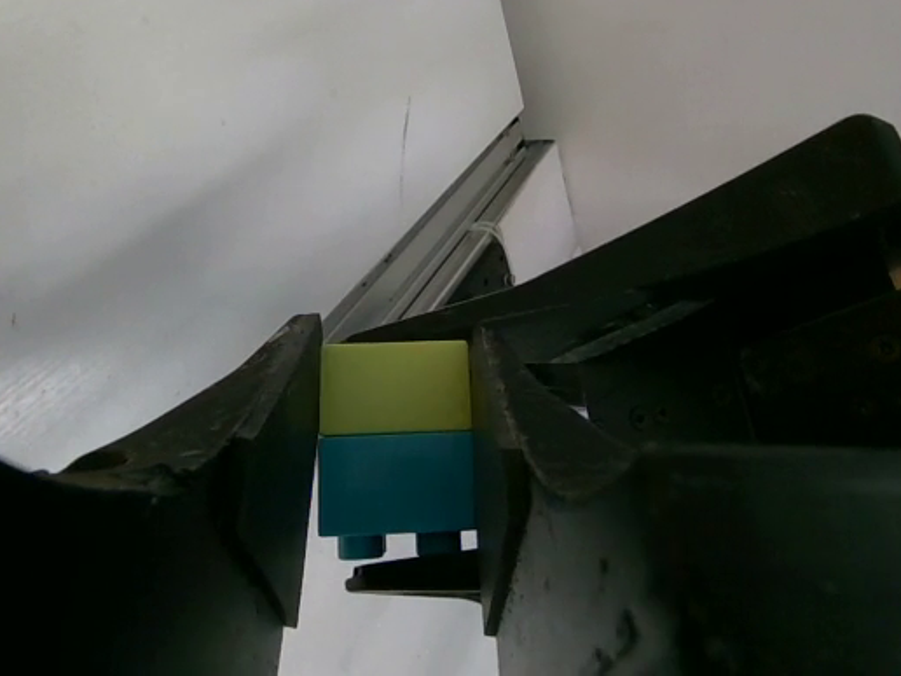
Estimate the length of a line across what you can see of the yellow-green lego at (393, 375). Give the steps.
True size ≈ 1.8 cm
Opposite edges: (392, 342), (396, 431)
Size in pixels = √((396 - 392)² + (431 - 342)²) = 89 px
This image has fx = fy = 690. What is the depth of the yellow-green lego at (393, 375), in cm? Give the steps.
Depth = focal length · true size / size in pixels = 690 · 1.8 / 89 = 14.0 cm
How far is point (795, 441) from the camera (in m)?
0.146
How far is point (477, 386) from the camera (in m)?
0.124
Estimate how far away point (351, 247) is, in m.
0.461
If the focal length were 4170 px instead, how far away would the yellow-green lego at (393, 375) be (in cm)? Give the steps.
Depth = focal length · true size / size in pixels = 4170 · 1.8 / 89 = 84.3 cm
